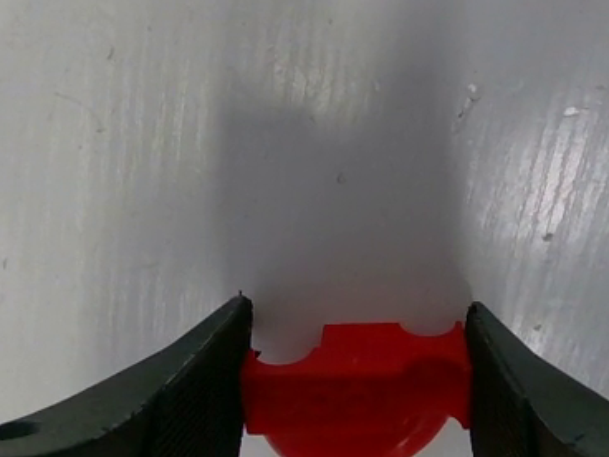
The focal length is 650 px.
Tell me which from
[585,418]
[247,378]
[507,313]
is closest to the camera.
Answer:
[585,418]

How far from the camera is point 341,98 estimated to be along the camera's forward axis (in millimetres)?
139

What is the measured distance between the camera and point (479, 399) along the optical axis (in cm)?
12.2

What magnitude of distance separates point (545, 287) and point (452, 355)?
3.4cm

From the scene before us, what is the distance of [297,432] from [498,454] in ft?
0.133

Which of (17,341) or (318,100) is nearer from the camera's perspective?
(318,100)

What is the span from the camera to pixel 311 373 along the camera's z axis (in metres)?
0.123

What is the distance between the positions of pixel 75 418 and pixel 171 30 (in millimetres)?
85

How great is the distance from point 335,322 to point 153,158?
55 millimetres

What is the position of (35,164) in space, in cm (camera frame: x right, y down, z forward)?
(-5.9, -1.4, 15.2)

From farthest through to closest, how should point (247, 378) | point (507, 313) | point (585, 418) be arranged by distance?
point (507, 313) > point (247, 378) > point (585, 418)

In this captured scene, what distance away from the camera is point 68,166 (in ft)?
0.494

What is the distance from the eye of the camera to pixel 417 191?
142 millimetres

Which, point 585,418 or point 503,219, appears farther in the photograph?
point 503,219

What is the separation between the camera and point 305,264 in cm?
15.0

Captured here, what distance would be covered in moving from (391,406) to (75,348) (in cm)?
8.2

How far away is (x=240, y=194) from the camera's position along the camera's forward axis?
0.484ft

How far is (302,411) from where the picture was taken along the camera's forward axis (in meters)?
0.124

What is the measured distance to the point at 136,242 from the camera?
154 mm

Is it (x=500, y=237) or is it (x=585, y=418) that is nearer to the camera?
(x=585, y=418)

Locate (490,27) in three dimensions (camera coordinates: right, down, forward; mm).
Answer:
(39, -42, 131)

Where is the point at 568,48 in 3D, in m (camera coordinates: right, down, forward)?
(0.055, -0.038, 0.130)

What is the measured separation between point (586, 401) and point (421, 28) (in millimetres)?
82
